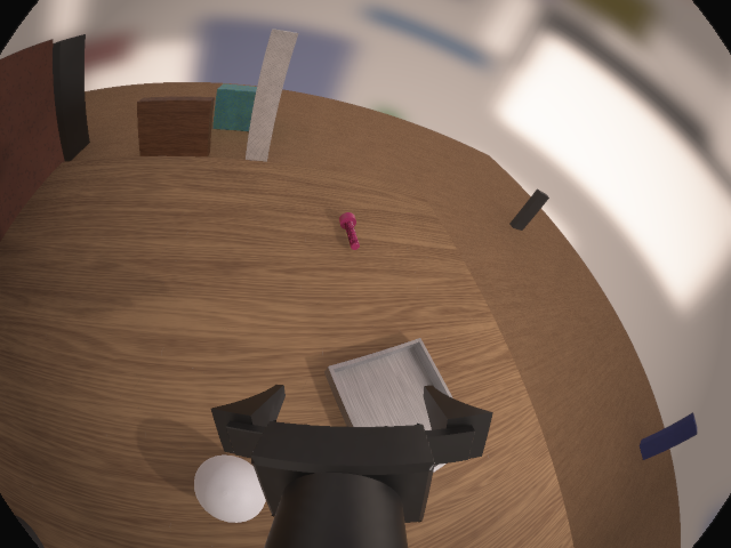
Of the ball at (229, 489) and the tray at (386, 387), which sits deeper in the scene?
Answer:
Of the pair the ball at (229, 489) and the tray at (386, 387), the one farther out is the tray.
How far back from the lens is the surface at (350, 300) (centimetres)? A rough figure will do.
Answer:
Measured from the camera, the surface at (350, 300) is 39 cm away.
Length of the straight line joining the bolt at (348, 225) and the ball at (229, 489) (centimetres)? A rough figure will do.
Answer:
The straight-line distance between the bolt at (348, 225) and the ball at (229, 489) is 42 cm.
